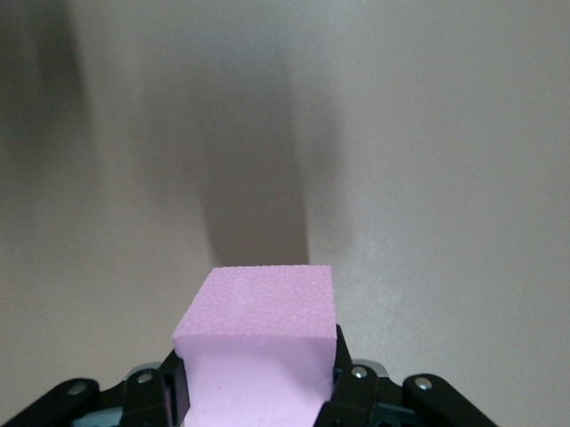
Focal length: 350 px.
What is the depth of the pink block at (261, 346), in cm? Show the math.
Physical size ≈ 5.7 cm
Edges: (175, 346), (335, 346)
Size in the image = 335 - 175 = 160 px
Distance = focal length * physical size / size in the image = 350 * 5.7 / 160 = 12.5 cm
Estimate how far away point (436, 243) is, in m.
0.243
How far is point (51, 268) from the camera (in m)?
0.266
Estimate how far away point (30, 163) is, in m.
0.258
